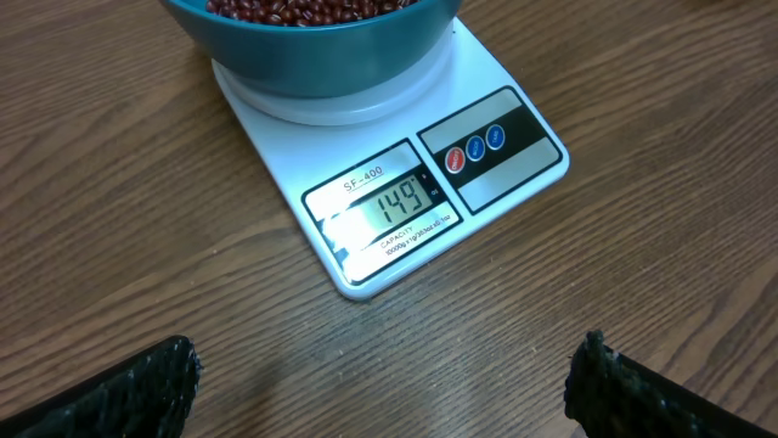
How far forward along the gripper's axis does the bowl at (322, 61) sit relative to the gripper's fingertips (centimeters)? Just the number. 10.0
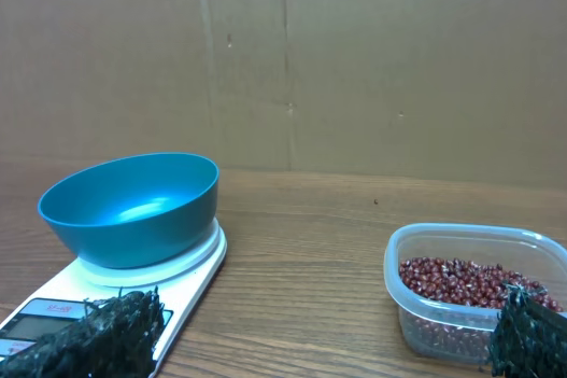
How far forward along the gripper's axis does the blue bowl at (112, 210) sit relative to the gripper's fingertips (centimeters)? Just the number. 28.3
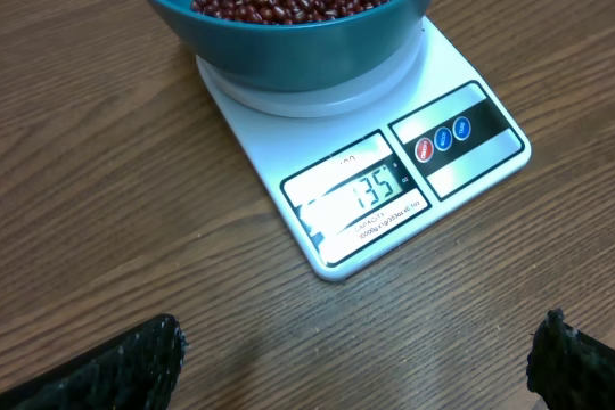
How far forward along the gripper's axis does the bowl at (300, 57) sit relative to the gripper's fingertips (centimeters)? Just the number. 10.0
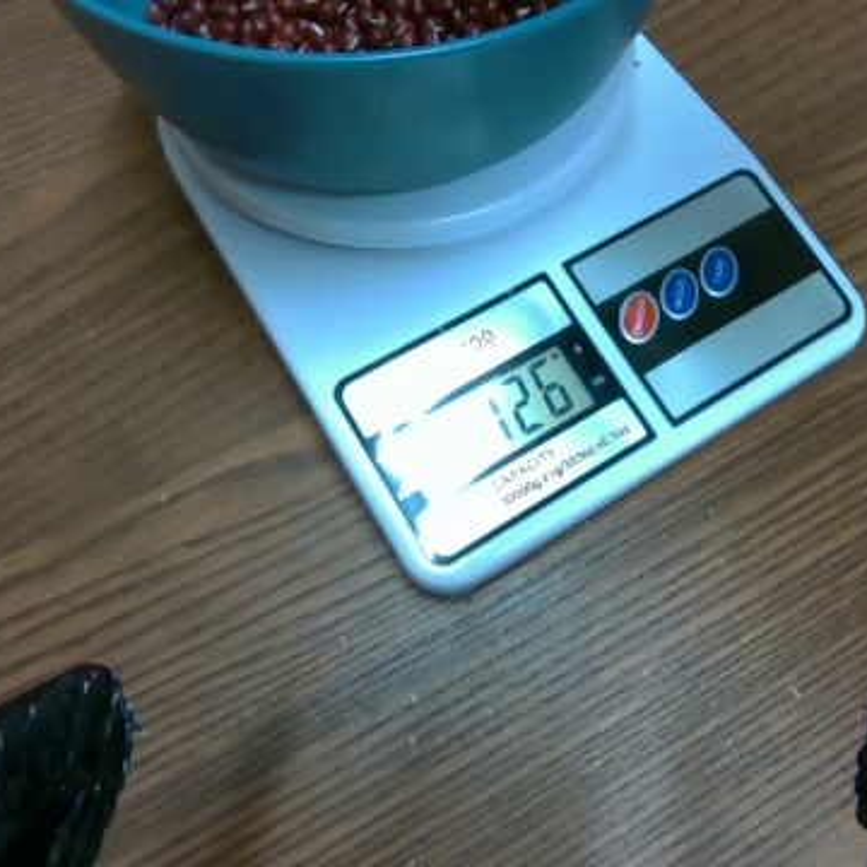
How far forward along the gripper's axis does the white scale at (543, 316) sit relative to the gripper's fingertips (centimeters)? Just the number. 13.7
